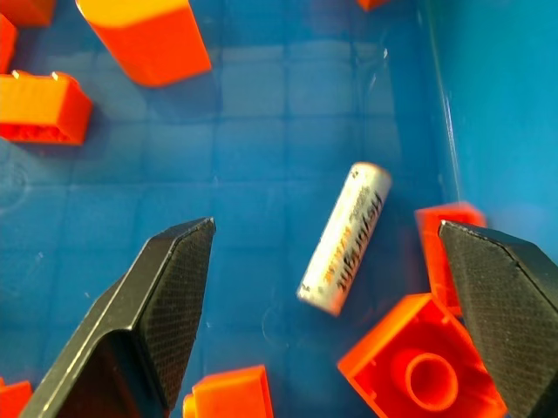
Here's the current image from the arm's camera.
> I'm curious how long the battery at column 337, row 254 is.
6.3 cm
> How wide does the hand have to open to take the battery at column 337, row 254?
1.8 cm
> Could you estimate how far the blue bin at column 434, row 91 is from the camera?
16.4 cm
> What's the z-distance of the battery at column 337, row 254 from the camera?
13.3 cm
